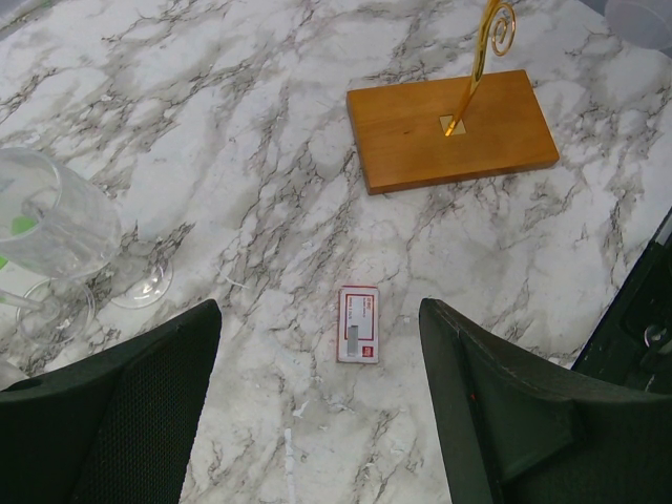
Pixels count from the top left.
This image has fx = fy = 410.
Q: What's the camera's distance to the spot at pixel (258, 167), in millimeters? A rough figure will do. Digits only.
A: 437
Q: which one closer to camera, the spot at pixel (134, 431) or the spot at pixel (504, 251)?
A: spot at pixel (134, 431)
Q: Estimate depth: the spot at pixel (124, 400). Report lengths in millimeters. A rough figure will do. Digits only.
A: 80
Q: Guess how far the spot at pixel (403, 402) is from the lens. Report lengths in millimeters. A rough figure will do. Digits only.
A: 375
